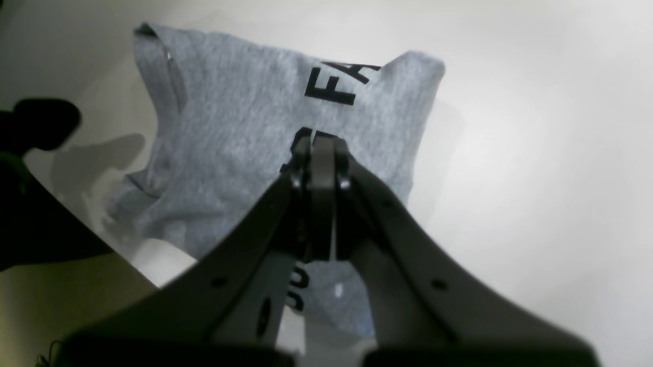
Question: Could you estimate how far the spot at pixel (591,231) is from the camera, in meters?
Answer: I'd estimate 0.167 m.

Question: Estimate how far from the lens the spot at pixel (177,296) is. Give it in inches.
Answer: The spot at pixel (177,296) sits about 2.0 in away.

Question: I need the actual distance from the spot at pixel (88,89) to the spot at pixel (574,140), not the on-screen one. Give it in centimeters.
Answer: The distance is about 41.9 cm.

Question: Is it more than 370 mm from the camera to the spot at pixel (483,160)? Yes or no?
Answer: no

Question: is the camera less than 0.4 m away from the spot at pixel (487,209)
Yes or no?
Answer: yes

